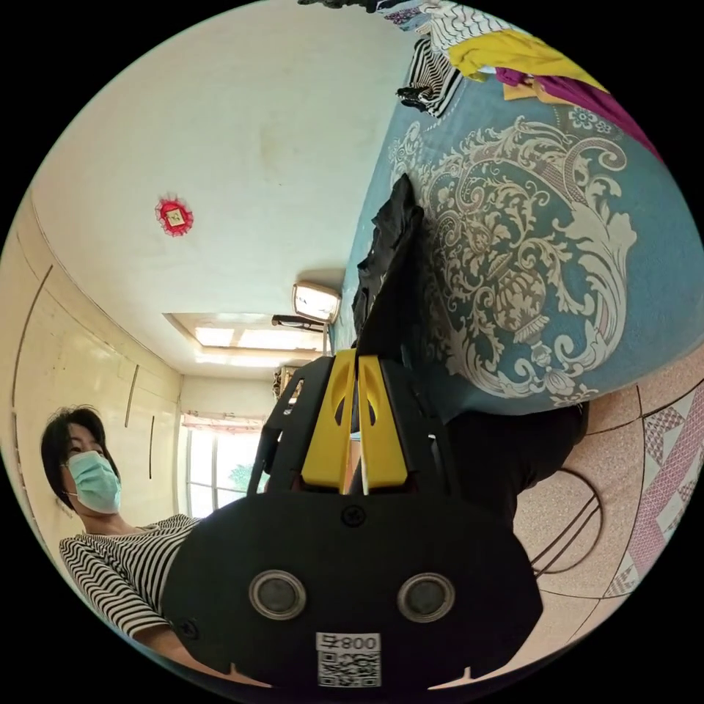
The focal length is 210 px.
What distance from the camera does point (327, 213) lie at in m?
0.877

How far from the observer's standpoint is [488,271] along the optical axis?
0.202 m

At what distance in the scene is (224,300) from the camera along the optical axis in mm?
1445

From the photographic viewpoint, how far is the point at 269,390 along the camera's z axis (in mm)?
3303

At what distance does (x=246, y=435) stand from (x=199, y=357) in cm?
147.4

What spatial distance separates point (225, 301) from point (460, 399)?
178.6 cm

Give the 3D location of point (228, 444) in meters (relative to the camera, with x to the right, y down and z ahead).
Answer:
(-2.260, 1.554, 3.070)

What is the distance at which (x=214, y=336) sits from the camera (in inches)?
84.27

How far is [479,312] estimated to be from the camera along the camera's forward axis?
0.711ft

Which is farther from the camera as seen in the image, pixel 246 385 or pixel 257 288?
pixel 246 385

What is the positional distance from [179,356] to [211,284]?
6.546 ft

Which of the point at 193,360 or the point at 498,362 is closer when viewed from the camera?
the point at 498,362

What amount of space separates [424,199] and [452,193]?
94 mm

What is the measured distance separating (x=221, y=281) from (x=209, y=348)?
1.589 metres

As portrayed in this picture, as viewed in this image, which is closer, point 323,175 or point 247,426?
point 323,175

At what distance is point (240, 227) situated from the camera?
2.912ft

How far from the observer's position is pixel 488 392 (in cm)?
20.6

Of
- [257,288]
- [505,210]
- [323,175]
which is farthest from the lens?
[257,288]

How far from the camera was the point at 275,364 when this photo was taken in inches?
108.04

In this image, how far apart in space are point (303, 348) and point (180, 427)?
291.9cm

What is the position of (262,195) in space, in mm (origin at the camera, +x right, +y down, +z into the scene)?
(-442, -769, 739)

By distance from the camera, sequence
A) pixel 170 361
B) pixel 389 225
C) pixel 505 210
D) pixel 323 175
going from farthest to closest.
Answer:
1. pixel 170 361
2. pixel 323 175
3. pixel 389 225
4. pixel 505 210

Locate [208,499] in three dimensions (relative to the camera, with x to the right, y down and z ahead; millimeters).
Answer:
(-2699, 2617, 2658)
